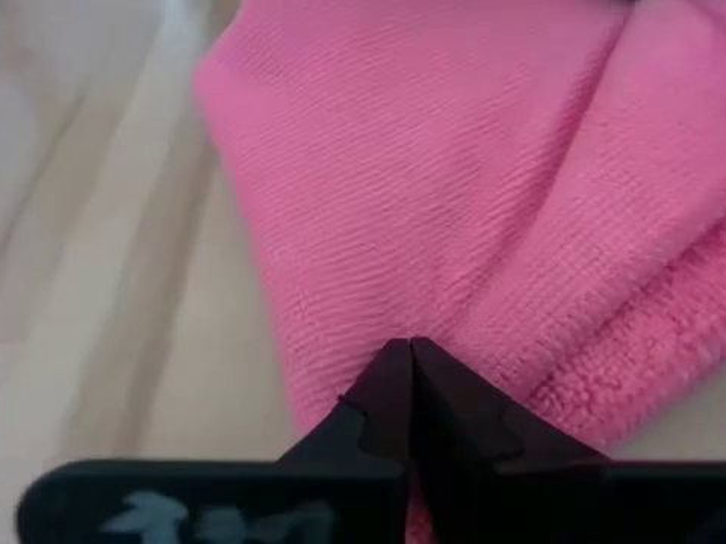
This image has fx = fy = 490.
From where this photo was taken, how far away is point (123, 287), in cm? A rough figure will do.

Depth: 14 centimetres.

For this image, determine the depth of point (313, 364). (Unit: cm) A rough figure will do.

It's 11 centimetres away.

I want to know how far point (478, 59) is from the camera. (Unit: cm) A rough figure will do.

That's 14 centimetres.

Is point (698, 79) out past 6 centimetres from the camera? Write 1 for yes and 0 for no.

1

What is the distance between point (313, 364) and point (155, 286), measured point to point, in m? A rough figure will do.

They're about 0.06 metres apart.

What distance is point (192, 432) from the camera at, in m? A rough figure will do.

0.11 metres.

